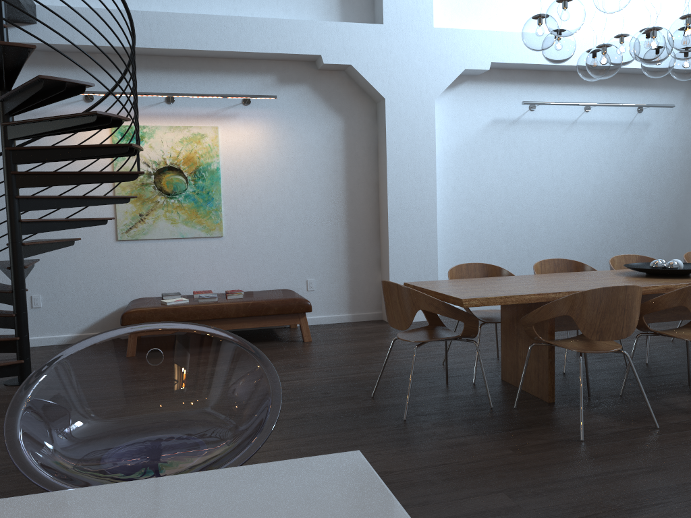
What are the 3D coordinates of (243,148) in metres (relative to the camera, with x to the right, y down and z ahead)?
(-1.12, -1.22, 6.60)

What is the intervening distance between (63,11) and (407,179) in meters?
3.88

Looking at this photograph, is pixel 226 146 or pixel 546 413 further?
pixel 226 146

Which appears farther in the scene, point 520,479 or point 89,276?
point 89,276

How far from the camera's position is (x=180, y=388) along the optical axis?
4.63ft

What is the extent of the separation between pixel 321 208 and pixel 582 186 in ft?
11.4

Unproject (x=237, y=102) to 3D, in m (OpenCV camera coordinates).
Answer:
(-1.18, -1.71, 6.56)

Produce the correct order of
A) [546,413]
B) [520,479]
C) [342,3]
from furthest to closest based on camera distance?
[342,3] → [546,413] → [520,479]

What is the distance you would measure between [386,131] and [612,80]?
10.9 feet

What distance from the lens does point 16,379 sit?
15.9 ft

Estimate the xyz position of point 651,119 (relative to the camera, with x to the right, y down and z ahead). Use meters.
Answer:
(4.08, -1.86, 7.98)

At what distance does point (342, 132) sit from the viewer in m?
6.88

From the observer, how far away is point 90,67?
615cm

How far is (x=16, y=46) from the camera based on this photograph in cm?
383

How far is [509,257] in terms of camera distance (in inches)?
297

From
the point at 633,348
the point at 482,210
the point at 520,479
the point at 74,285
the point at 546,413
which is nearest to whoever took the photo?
the point at 520,479

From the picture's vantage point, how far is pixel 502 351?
4.44 meters

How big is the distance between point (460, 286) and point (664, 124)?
5632mm

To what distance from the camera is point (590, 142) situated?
25.4 feet

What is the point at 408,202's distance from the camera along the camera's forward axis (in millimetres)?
6830

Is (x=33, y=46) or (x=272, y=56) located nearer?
(x=33, y=46)

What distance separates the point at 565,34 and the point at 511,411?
2376mm

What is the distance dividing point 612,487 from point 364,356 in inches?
111
